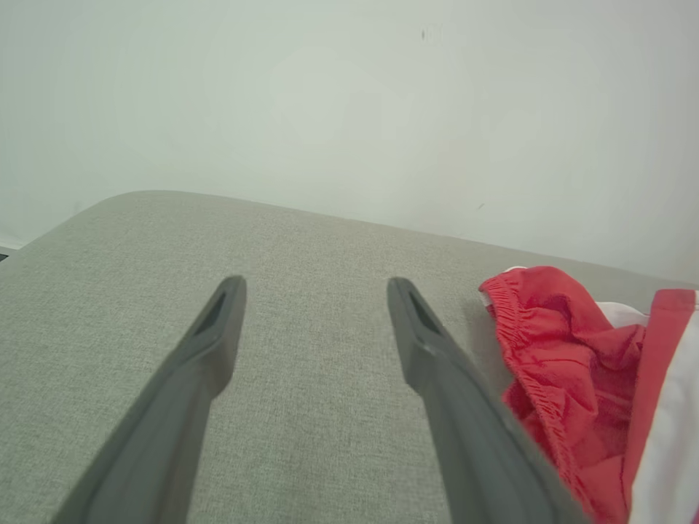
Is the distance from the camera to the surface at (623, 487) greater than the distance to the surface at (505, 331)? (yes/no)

no

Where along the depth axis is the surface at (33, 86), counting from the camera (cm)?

53.0 cm

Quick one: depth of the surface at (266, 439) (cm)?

19.6 cm

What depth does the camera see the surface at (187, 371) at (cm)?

7.0 cm

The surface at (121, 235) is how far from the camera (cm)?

34.0 cm

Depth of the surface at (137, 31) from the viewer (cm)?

50.2 cm

